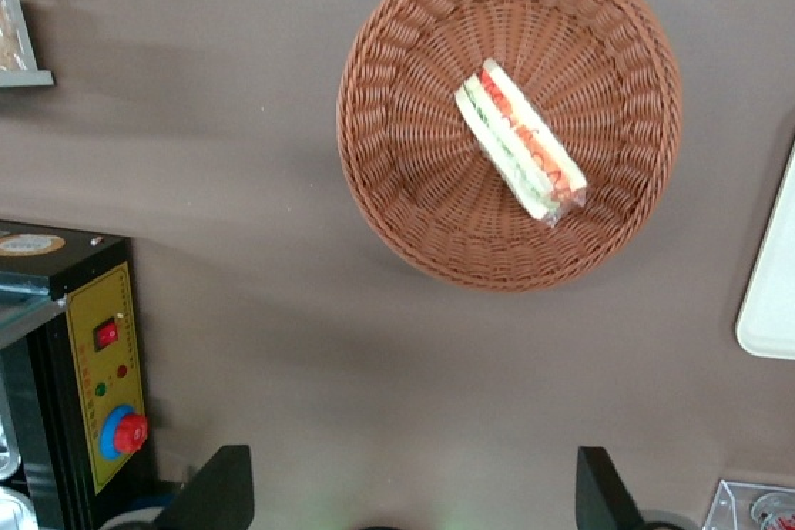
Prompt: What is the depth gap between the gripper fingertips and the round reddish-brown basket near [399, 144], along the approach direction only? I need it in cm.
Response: roughly 38.2 cm

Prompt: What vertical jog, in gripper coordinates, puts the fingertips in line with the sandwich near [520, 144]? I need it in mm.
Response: up by 111 mm

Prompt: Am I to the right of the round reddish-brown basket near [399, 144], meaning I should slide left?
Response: yes

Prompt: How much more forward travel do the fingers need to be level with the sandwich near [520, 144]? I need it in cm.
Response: roughly 29.8 cm

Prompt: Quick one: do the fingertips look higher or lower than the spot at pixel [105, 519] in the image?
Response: higher

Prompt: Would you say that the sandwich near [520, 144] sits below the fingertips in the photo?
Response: no

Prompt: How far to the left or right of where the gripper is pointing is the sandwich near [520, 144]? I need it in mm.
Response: right by 62 mm

